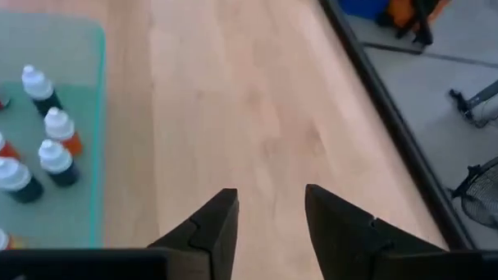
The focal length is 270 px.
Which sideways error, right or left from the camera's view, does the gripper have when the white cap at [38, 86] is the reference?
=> Right
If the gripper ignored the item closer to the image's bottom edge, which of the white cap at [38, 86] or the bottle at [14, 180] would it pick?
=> The white cap
